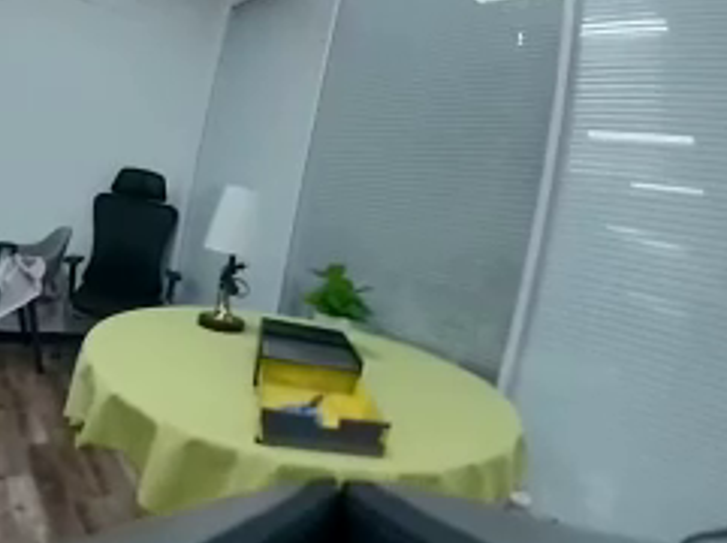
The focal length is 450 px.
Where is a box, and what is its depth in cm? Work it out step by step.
Pixel: (288, 378)
Opposite edges: (253, 379), (364, 391)
Size in pixels = √((364 - 253)² + (391 - 379)²) = 112 px
True size ≈ 21.6 cm
Distance from the camera = focal length × true size / size in pixels = 450 × 21.6 / 112 = 86.8 cm
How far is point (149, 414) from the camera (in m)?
0.626
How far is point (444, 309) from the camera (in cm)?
143.5
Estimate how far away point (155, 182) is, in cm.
271.3
